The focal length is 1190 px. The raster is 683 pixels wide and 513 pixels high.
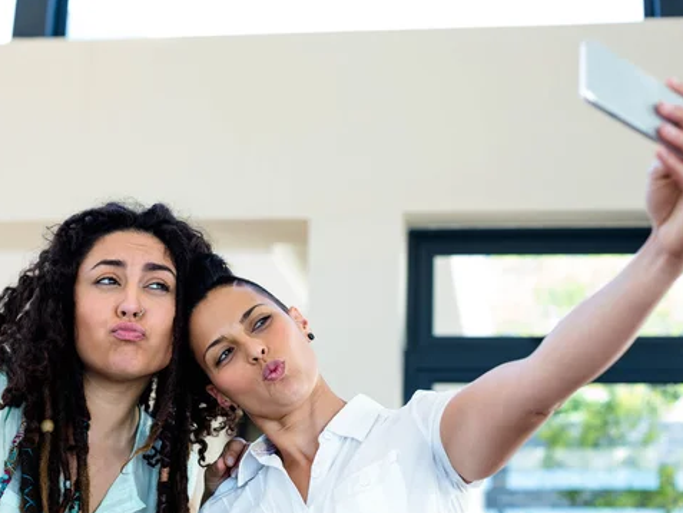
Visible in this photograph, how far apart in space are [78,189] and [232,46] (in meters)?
0.64

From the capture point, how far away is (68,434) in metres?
2.01

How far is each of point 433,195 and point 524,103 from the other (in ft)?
1.25

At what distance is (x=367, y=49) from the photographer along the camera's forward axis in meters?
3.58

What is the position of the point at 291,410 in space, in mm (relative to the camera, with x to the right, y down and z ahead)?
(-80, 245, 1894)

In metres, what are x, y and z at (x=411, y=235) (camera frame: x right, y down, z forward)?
(0.21, -0.06, 3.60)

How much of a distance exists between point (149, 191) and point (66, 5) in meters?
0.83

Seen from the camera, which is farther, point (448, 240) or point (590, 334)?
point (448, 240)

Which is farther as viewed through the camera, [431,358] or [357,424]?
[431,358]

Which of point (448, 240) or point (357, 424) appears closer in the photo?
point (357, 424)

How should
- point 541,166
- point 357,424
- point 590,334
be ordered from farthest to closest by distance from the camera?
1. point 541,166
2. point 357,424
3. point 590,334

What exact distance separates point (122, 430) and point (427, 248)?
1.67 m

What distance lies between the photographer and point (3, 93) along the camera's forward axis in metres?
3.72

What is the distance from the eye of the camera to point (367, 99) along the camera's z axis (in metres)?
3.54

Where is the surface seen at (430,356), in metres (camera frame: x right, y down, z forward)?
(0.26, 0.29, 3.48)

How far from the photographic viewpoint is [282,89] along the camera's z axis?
3579mm

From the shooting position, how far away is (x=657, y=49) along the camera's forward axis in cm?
347

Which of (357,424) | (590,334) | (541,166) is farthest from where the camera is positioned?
(541,166)

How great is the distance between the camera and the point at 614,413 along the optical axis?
349 cm

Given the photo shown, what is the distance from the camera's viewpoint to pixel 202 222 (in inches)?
138

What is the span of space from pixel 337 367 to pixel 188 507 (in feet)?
4.35

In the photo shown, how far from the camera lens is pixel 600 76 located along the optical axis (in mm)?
1128

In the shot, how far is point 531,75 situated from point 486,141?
24 centimetres
